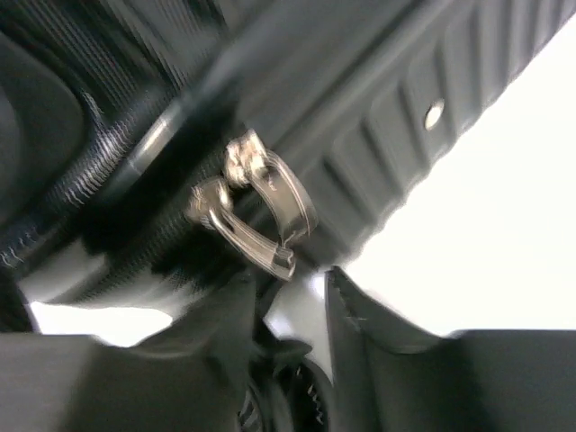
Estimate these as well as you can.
What distance is pixel [535, 72] from the camera at?
A: 76.2 centimetres
B: 18.8 centimetres
C: 153.5 centimetres
D: 37.9 centimetres
Answer:
B: 18.8 centimetres
Determine the distance from pixel [332, 152] to pixel [318, 58].
A: 3.4 centimetres
B: 1.0 centimetres
C: 1.8 centimetres
D: 6.5 centimetres
Answer:
A: 3.4 centimetres
How far is pixel [113, 77] from me, looking through this camera?
A: 17.2 centimetres
B: 10.2 centimetres
Answer:
B: 10.2 centimetres
Is pixel [157, 94] more distant from the camera than 20 centimetres?
A: Yes
B: No
Answer:
B: No
Depth order question: does pixel [318, 58] come after pixel [400, 207] going away from the camera?
A: No
B: Yes
Answer:
A: No
What is the depth value of pixel [297, 124]?
A: 12.4 centimetres
B: 6.0 centimetres
C: 25.7 centimetres
Answer:
A: 12.4 centimetres
Are the camera and pixel [332, 152] separated by more than 30 centimetres?
A: Yes
B: No
Answer:
B: No
